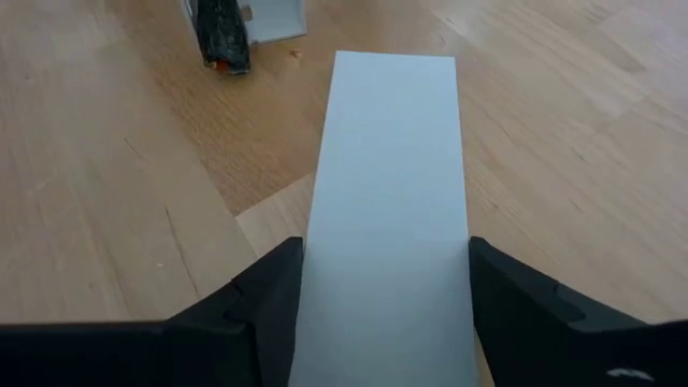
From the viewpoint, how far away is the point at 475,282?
0.311 ft

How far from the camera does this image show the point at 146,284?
112 mm

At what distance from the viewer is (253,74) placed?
152 mm

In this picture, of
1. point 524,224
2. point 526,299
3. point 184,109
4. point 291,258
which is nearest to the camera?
point 526,299

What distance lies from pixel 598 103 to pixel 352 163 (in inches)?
4.26

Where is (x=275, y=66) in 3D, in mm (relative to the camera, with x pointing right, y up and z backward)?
(-31, 56, -155)

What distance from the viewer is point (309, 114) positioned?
0.14 metres

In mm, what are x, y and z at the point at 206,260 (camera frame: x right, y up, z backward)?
(-46, -22, -116)

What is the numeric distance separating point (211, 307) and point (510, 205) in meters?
0.10

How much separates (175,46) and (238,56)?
1.55 inches

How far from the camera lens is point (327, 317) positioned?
0.323 ft

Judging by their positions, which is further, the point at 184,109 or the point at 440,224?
the point at 184,109

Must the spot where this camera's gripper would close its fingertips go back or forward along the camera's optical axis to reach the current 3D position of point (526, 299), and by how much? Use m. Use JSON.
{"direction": "back", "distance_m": 0.039}

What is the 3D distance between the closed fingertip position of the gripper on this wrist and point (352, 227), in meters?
0.01

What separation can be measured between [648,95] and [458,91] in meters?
0.08

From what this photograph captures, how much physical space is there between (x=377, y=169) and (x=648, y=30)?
0.493 ft

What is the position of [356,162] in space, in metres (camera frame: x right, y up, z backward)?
(0.004, 0.011, -0.121)

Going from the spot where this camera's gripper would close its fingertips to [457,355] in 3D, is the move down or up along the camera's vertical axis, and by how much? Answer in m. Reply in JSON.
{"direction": "down", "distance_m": 0.025}

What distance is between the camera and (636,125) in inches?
5.45

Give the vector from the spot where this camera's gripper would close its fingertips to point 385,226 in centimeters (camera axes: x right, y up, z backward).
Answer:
(0.2, 0.8, -0.1)

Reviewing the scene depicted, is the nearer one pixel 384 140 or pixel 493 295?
pixel 493 295

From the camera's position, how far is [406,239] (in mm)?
108

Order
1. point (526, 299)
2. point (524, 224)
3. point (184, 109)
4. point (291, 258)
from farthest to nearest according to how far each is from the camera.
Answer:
point (184, 109) > point (524, 224) > point (291, 258) > point (526, 299)

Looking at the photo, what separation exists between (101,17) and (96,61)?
29 mm

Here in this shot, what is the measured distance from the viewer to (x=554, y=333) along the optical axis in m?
0.06

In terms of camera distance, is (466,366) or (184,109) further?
(184,109)

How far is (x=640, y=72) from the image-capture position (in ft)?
0.49
